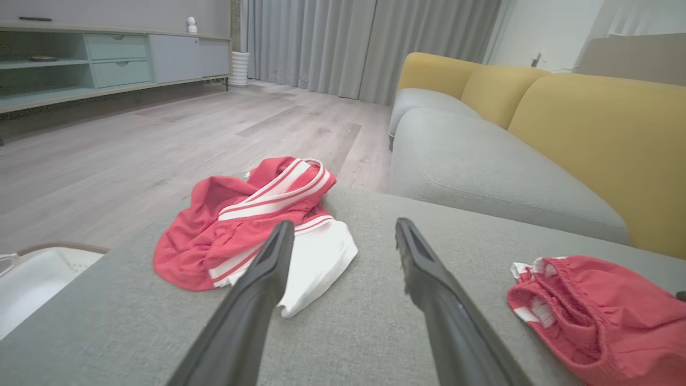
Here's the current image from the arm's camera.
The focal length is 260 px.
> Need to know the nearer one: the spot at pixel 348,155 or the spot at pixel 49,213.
The spot at pixel 49,213.
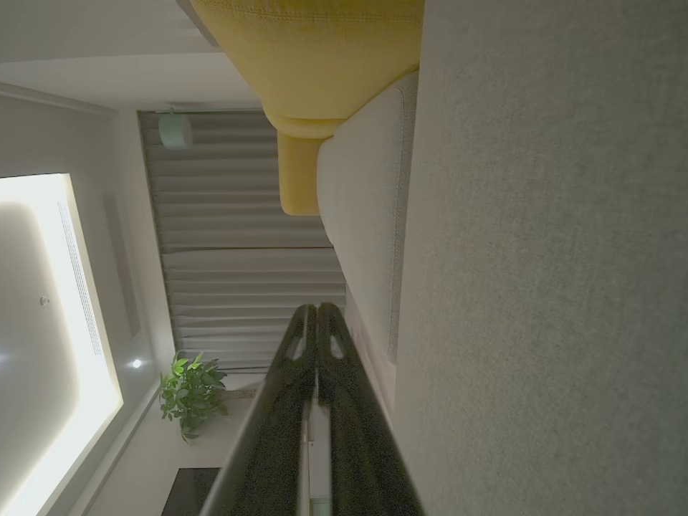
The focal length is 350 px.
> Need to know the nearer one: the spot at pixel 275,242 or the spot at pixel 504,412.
The spot at pixel 504,412.
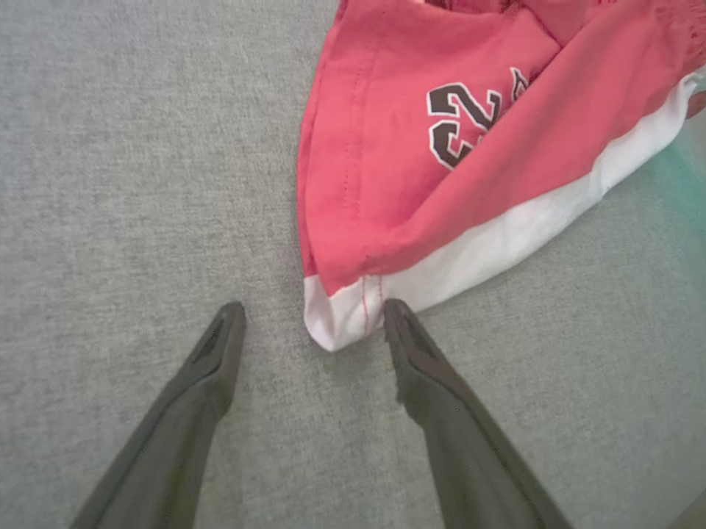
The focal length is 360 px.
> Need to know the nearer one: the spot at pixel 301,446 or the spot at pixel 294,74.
The spot at pixel 301,446.
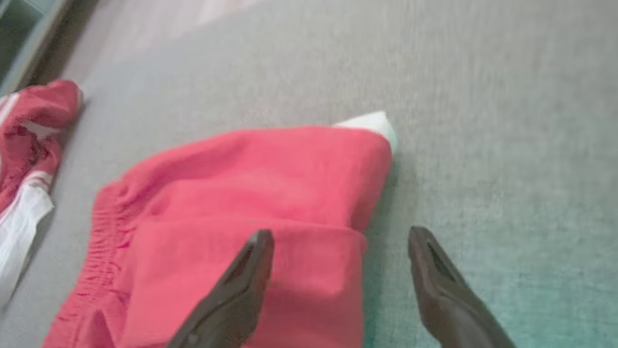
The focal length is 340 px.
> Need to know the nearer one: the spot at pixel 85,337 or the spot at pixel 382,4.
The spot at pixel 85,337.
